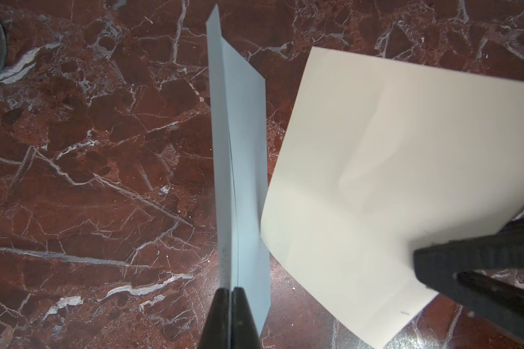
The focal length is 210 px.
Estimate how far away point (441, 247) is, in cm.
9.8
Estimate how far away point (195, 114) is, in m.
0.28
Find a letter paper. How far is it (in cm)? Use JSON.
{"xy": [388, 169], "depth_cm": 11.3}
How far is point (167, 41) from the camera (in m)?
0.28
